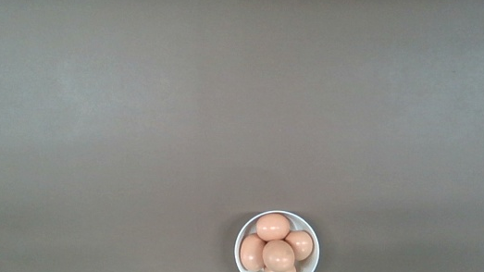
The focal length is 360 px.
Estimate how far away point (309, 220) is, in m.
0.545
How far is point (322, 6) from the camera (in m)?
0.515
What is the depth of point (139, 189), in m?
0.551
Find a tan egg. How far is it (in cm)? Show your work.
Location: (299, 240)
Edge pixels: (294, 231), (308, 256)
Size in pixels = sqrt((308 - 294)^2 + (256 - 231)^2) = 29 px
Actual size ≈ 3.9 cm
Depth = focal length * actual size / size in pixels = 360 * 3.9 / 29 = 48.4 cm
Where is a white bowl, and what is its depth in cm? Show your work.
Location: (305, 267)
Edge pixels: (234, 251), (318, 251)
Size in pixels = 318 - 234 = 84 px
Actual size ≈ 12.0 cm
Depth = focal length * actual size / size in pixels = 360 * 12.0 / 84 = 51.4 cm
